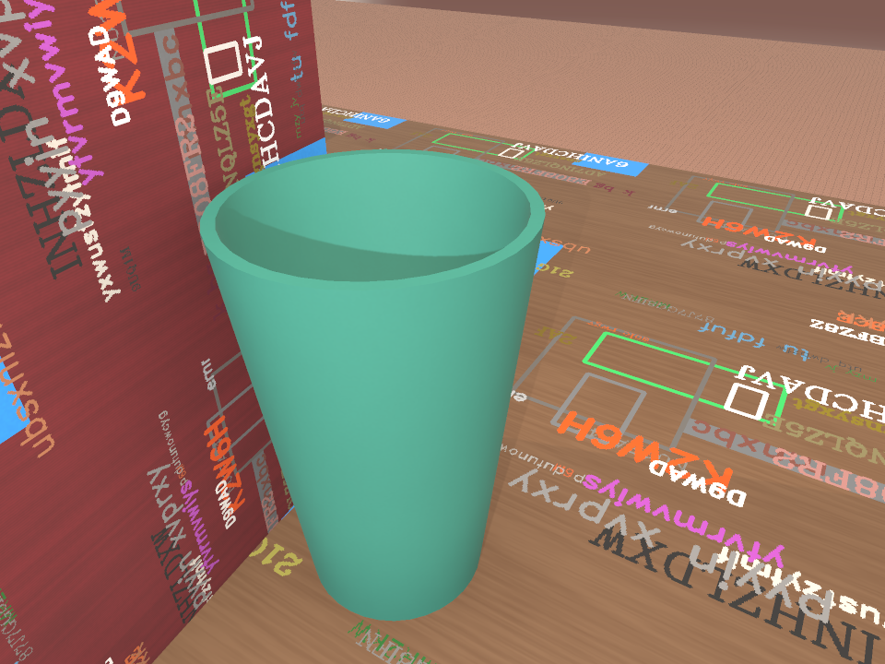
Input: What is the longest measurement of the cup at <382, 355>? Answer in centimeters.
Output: 11.1 cm
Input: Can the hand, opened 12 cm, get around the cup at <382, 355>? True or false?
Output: true
